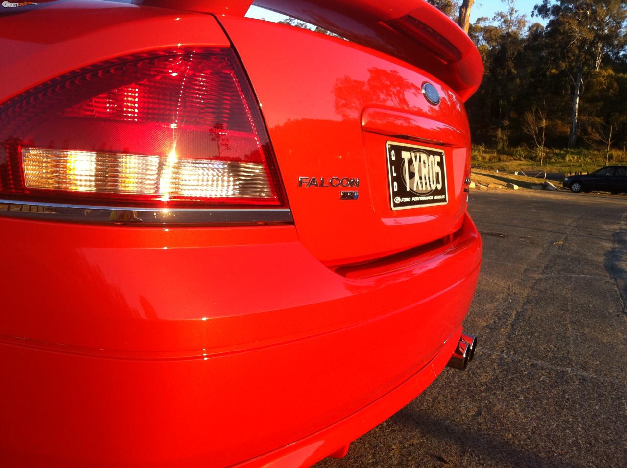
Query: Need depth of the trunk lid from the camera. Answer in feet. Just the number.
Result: 4.8
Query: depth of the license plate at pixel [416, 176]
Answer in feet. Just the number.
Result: 5.0
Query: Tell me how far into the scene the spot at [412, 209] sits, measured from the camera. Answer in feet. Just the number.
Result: 5.0
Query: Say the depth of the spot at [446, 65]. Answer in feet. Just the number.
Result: 5.2
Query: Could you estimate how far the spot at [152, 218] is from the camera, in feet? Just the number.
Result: 4.6
